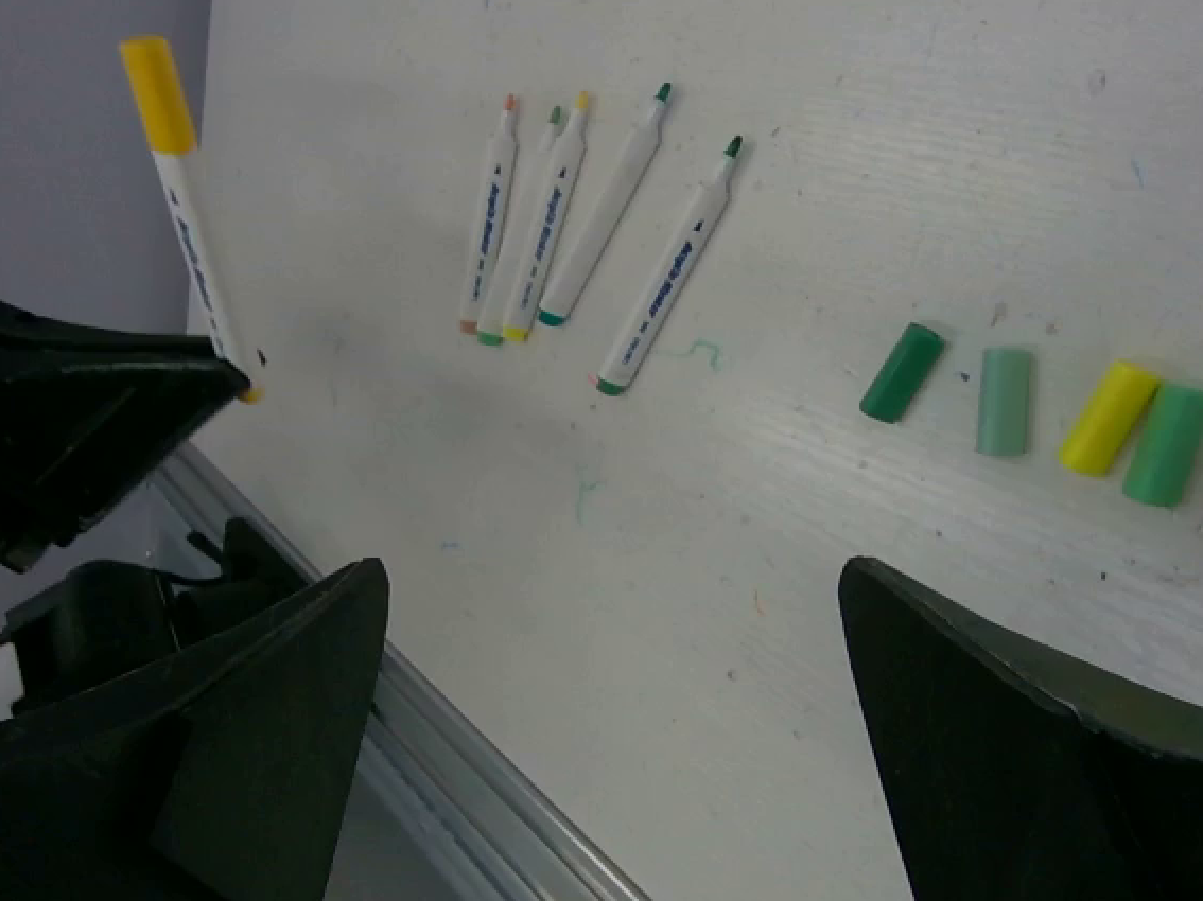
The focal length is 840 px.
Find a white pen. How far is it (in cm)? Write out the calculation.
Location: (654, 306)
Edge pixels: (606, 392), (741, 142)
Apparent size = √((741 − 606)² + (392 − 142)²) = 284 px
Physical size ≈ 10.9 cm
Distance = focal length × physical size / apparent size = 840 × 10.9 / 284 = 32.2 cm
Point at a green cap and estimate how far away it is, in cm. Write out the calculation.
Location: (1163, 461)
Edge pixels: (1148, 502), (1190, 387)
Apparent size = √((1190 − 1148)² + (502 − 387)²) = 122 px
Physical size ≈ 3.0 cm
Distance = focal length × physical size / apparent size = 840 × 3.0 / 122 = 20.7 cm
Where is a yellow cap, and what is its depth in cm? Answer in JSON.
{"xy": [149, 64], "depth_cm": 22.6}
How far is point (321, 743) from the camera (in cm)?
11.1
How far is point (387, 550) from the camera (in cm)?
48.8
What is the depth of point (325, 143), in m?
0.513
